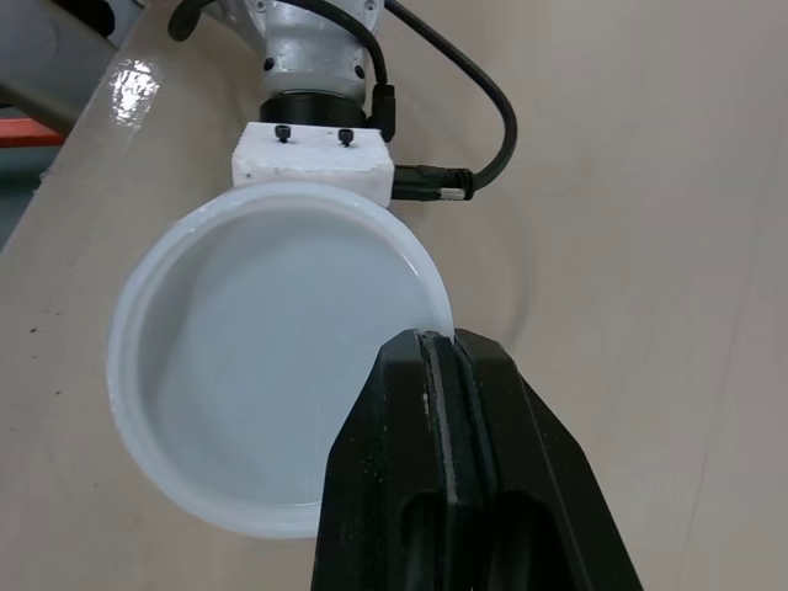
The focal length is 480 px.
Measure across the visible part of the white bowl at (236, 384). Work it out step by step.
Physical size ≈ 6.8 cm
Edge pixels: (164, 490), (363, 198)
Size in the image = √((363 - 164)² + (490 - 198)²) = 353 px
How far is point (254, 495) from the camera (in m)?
0.10
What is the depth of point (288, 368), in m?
0.11
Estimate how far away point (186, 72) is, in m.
0.26
